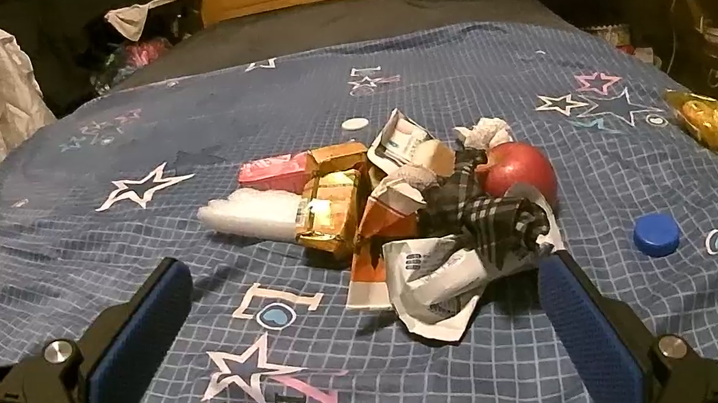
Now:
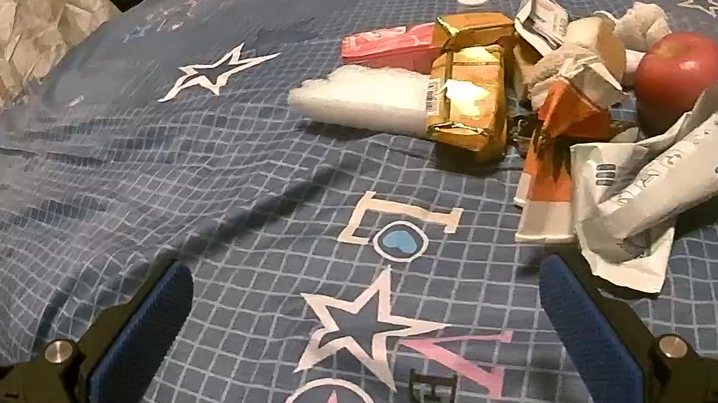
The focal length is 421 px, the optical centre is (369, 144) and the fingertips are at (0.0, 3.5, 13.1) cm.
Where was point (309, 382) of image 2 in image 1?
out of view
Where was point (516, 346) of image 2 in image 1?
[346, 377]
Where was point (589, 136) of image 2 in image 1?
[400, 235]
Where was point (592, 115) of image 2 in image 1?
[398, 221]
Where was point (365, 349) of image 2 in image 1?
[246, 382]
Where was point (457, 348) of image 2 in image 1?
[305, 379]
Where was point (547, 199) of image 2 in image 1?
[368, 280]
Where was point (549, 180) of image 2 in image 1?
[368, 268]
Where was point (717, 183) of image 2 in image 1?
[515, 259]
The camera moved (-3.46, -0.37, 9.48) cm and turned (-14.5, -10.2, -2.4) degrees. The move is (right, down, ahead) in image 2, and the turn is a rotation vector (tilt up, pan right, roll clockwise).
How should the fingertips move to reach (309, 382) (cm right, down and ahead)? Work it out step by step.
In image 1: out of view, so can't triangulate
Depth by eye ≈ 15.7 cm
Right of the camera ≈ -2.6 cm
Down from the camera ≈ 10.1 cm
Offset = (right, down, depth) − fingertips = (-2.6, 10.1, 15.7) − (0.0, 3.5, 13.1) = (-2.6, 6.6, 2.6) cm
Would the fingertips close on that exact spot? no
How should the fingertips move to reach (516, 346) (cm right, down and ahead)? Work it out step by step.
In image 1: (346, 377)
Lens distortion: too large to triangulate
Depth by eye ≈ 14.6 cm
Right of the camera ≈ 5.8 cm
Down from the camera ≈ 8.0 cm
Offset = (right, down, depth) − fingertips = (5.8, 8.0, 14.6) − (0.0, 3.5, 13.1) = (5.8, 4.5, 1.5) cm
Would the fingertips close on that exact spot? no
